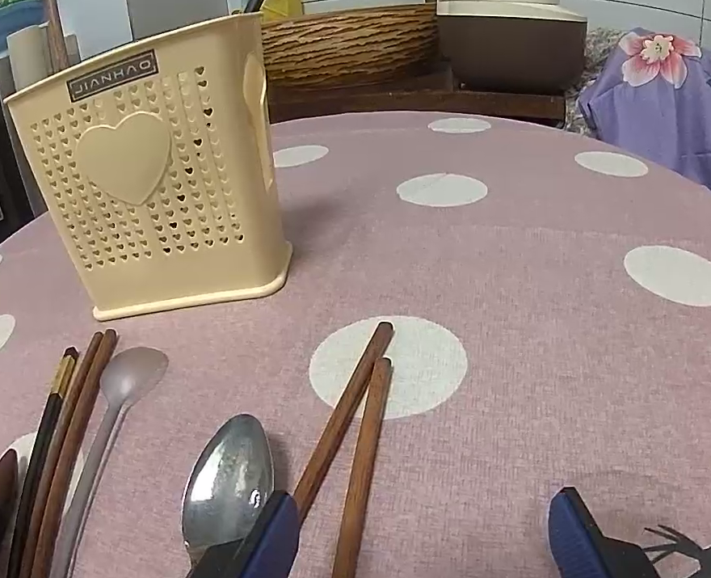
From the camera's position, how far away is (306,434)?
193mm

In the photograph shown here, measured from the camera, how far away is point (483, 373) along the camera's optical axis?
0.682ft

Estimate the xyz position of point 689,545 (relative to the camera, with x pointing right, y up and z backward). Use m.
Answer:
(0.110, -0.082, -0.121)

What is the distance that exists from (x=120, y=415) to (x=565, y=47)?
73.0 centimetres

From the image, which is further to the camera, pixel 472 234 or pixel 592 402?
pixel 472 234

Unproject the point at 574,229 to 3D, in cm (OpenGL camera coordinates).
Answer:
(14.4, 4.4, -31.0)

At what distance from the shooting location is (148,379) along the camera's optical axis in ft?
0.768

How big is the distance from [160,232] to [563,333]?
8.62 inches

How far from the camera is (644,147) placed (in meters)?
0.623

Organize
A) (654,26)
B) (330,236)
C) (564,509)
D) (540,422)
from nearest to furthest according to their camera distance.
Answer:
(564,509), (540,422), (330,236), (654,26)

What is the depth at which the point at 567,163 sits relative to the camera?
1.366 feet

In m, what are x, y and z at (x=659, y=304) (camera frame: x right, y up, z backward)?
(0.162, -0.003, -0.232)

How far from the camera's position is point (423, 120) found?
1.896 ft

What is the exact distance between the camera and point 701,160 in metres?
0.591

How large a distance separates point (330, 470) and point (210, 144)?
164mm

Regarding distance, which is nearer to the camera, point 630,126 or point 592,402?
point 592,402

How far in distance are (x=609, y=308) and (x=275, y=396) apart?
17.2 centimetres

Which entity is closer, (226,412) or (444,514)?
(444,514)

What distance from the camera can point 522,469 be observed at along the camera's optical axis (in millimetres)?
163

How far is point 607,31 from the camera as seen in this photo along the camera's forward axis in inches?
32.08

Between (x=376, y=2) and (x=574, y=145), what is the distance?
84.7cm

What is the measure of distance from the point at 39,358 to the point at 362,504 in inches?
9.41

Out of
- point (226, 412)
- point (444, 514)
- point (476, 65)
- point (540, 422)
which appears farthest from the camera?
point (476, 65)
